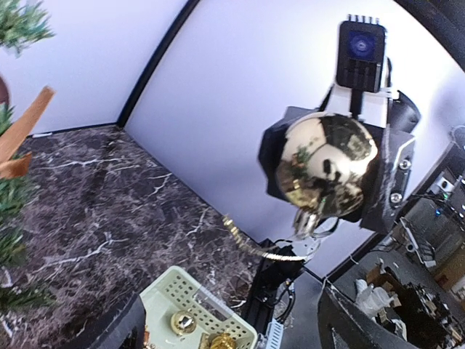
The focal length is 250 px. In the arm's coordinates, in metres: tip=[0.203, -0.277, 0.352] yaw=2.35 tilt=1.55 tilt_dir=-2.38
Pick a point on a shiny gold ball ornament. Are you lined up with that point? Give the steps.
Shiny gold ball ornament: pixel (183, 323)
Where the gripper would land, going straight down: below the picture
Offset right in the picture ≈ 0.107 m
Offset up in the picture ≈ 0.175 m
Picture right, in the arm's axes = (cos(yaw), sin(yaw)) = (cos(2.35), sin(2.35)) = (-0.703, 0.711)
Picture up, in the arm's axes = (-sin(yaw), cos(yaw)) = (-0.711, -0.703)
Move = offset right · picture right + offset up · picture up = 0.107 · (-0.703, 0.711) + 0.175 · (-0.711, -0.703) = (-0.200, -0.047) m
Goal = tip + move = (0.203, -0.277) + (-0.200, -0.047) = (0.003, -0.324) m
Distance to move = √((-0.200)² + (-0.047)²) = 0.205 m
Lined up (within 0.02 m)? 0.205 ≥ 0.02, so no
